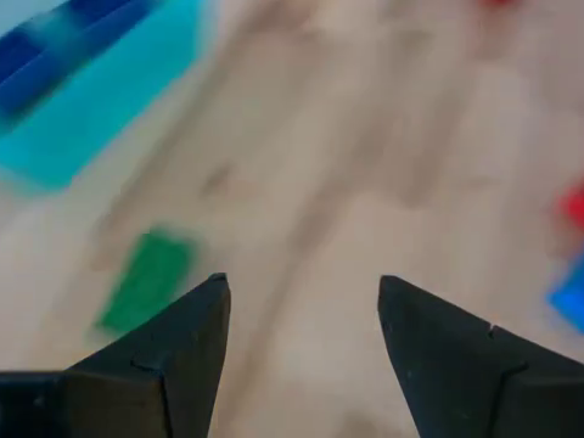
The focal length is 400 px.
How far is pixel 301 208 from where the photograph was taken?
25.4 cm

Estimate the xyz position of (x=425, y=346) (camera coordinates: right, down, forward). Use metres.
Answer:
(0.027, 0.026, 0.081)

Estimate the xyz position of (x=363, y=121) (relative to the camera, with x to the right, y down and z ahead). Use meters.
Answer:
(0.050, -0.070, 0.286)

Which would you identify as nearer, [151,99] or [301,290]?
[301,290]

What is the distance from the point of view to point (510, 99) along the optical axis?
31.1 centimetres

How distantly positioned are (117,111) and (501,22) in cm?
31.9

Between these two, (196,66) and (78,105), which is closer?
(78,105)

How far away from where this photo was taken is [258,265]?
236 mm

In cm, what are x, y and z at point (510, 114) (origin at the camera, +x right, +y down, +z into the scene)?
(16.4, -7.8, 30.4)

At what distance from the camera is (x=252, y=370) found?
0.699 ft

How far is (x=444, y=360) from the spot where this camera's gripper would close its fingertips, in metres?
0.04

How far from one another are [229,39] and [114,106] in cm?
11.2

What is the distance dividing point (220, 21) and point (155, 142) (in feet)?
0.40

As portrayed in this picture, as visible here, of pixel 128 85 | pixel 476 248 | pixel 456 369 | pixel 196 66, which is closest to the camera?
pixel 456 369

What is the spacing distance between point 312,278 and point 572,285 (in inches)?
5.96

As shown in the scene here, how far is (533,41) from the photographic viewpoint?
0.34 m

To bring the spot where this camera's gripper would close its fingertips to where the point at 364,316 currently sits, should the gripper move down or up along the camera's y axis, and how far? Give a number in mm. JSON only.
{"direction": "down", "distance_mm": 37}

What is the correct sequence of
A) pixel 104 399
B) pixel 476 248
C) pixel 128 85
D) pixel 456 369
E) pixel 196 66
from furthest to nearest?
pixel 196 66 → pixel 476 248 → pixel 128 85 → pixel 456 369 → pixel 104 399

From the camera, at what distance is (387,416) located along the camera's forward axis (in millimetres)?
213

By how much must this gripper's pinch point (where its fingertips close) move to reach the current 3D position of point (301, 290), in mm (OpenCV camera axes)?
(1, 22, 124)

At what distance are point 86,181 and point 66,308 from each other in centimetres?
7.9

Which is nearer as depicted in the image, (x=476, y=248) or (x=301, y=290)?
(x=301, y=290)

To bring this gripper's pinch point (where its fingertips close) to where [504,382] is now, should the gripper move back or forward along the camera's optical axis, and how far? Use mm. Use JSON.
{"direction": "back", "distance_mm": 51}

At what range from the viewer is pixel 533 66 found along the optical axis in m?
0.33

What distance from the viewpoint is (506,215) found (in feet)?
0.89

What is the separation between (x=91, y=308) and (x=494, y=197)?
0.870ft

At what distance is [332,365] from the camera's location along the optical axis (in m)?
0.22
